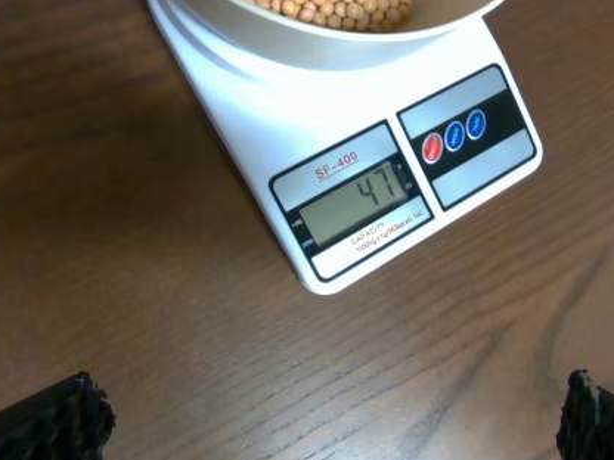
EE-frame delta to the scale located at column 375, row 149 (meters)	0.018 to the right, then 0.010 up, then 0.157 forward
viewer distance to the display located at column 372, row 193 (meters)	0.231
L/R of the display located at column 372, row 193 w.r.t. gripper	right
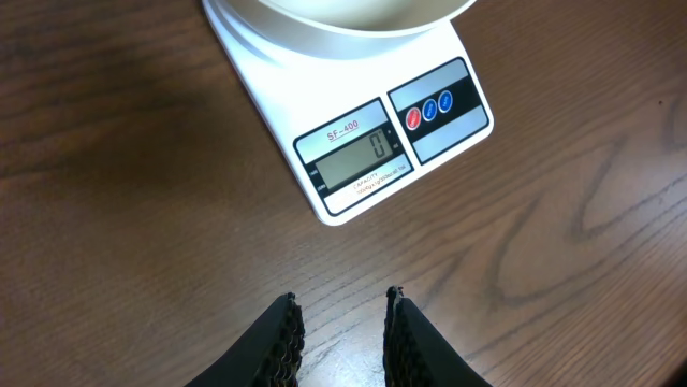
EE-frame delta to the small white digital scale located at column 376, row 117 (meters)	0.020 to the right, then 0.016 up, then 0.160 forward
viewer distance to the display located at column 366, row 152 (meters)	0.230
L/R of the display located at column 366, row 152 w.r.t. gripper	right
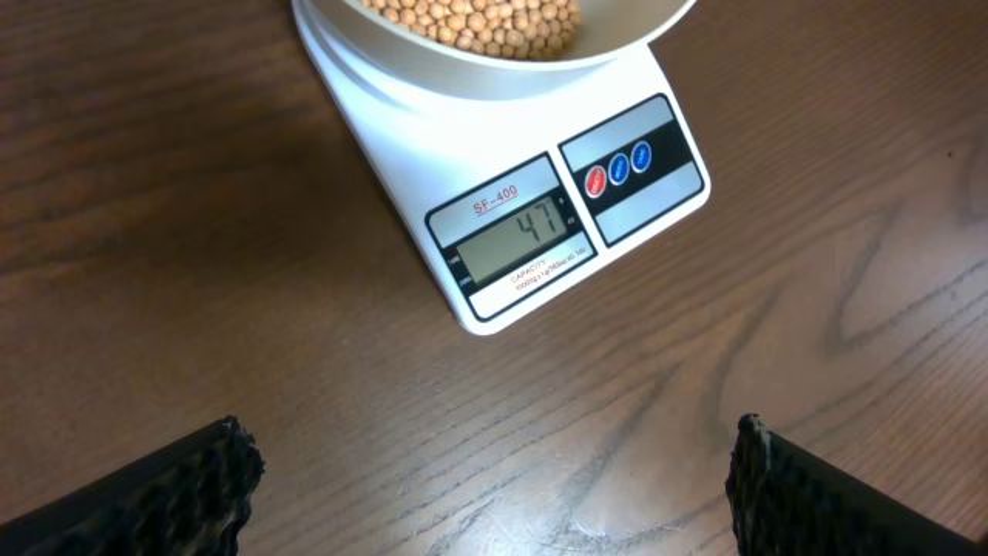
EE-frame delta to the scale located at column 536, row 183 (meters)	0.018 to the right, then 0.010 up, then 0.157 forward
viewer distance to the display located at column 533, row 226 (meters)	0.231
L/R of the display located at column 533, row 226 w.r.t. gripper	right
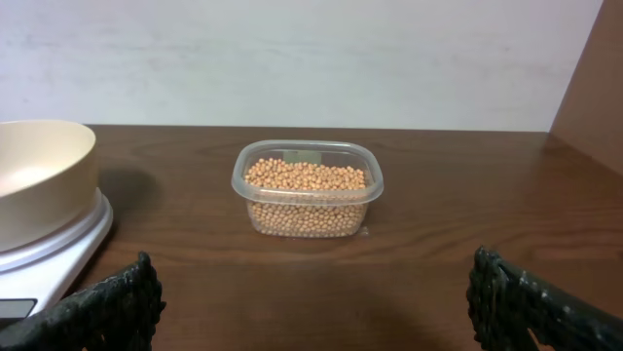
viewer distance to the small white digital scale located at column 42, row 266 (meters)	0.275
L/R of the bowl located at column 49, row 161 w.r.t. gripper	left
